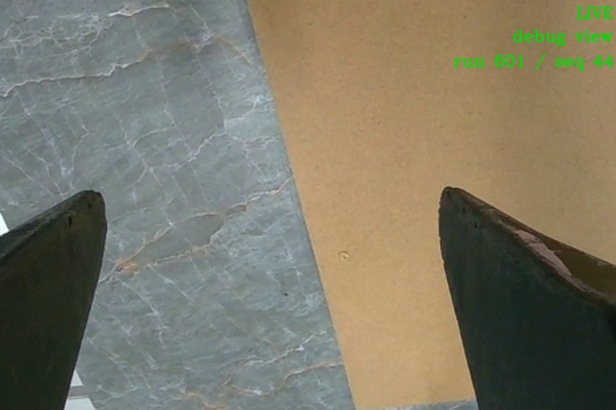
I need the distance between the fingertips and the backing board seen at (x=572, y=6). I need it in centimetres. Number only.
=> 14.6
